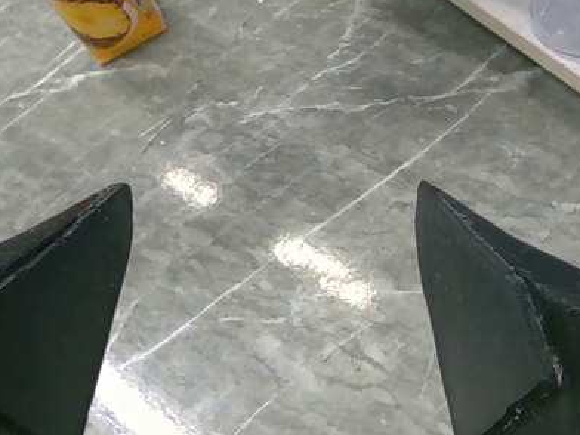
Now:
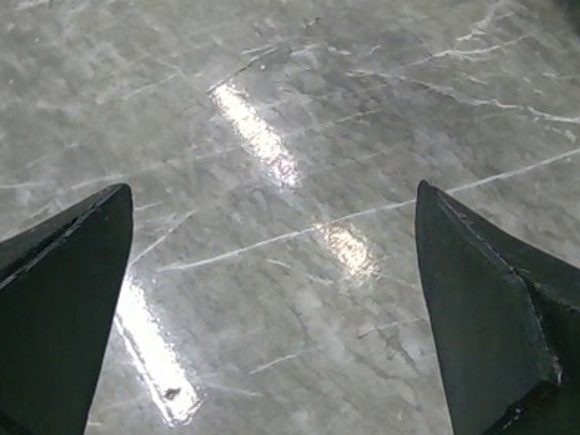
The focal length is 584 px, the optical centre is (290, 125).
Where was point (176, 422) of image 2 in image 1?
out of view
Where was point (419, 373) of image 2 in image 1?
[388, 373]
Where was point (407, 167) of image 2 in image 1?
[320, 188]
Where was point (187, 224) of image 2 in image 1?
[135, 313]
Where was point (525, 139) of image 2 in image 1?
[415, 125]
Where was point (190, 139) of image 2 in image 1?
hidden
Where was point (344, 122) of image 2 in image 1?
[250, 166]
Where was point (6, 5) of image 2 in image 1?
out of view
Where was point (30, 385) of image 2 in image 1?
on the gripper
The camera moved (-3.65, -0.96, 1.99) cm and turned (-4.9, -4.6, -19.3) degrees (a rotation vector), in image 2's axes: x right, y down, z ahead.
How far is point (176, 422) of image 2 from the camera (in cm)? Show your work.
Match in image 1: out of view, so can't triangulate
Depth ≈ 35.3 cm
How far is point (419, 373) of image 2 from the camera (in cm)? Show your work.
Match in image 1: (388, 373)
Lens distortion: small
Corrected for the turn = (388, 373) rotated by (4.9, 4.6, 19.3) degrees = (354, 345)
Disparity in x = 354 − 419 = -65 px
Pixels from centre = 354 − 290 = 64 px
Depth = (focal length × move right − pixels from centre × move ahead) / disparity = (584 × (-3.65) − 64 × 1.99) / (-65) = (-2131.6 − 127.36) / (-65) = -2258.96 / (-65) = 34.8 cm
